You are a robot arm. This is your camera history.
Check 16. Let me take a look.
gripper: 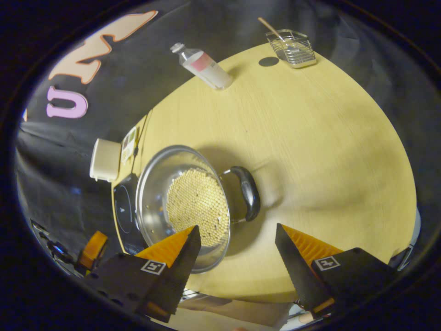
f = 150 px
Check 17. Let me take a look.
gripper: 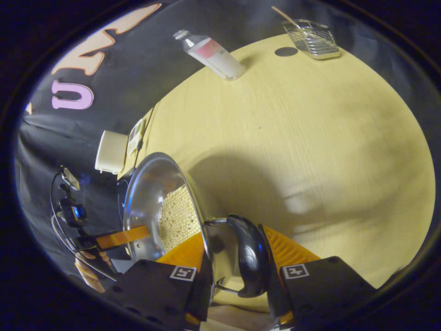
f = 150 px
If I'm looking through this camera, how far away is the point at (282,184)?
About 19.0 centimetres.
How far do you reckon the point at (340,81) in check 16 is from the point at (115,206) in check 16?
About 89.9 centimetres.
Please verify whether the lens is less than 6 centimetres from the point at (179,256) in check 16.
No.
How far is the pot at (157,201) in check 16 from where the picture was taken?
About 35.6 centimetres.
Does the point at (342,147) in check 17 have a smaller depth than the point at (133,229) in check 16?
Yes.
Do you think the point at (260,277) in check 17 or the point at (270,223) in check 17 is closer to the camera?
The point at (260,277) in check 17.
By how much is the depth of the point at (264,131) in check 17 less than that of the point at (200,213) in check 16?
6.8 centimetres.
